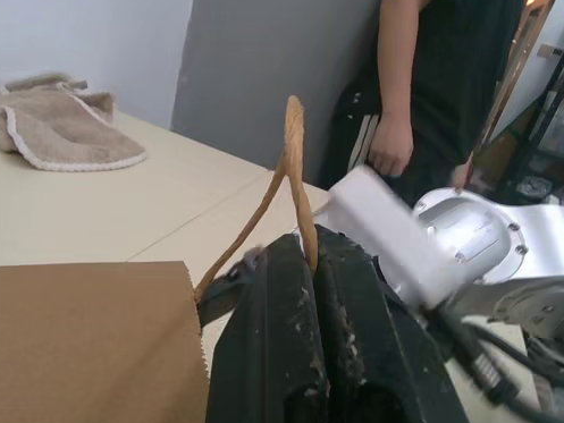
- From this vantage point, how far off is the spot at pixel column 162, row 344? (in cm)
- 11.6 centimeters.
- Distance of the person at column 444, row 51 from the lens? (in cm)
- 90.8 centimeters.
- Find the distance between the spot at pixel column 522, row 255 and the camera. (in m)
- 0.224 meters.
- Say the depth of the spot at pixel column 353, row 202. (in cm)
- 18.0 centimeters.
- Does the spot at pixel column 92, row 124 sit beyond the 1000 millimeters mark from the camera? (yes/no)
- No.
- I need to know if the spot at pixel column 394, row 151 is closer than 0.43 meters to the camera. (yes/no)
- No.
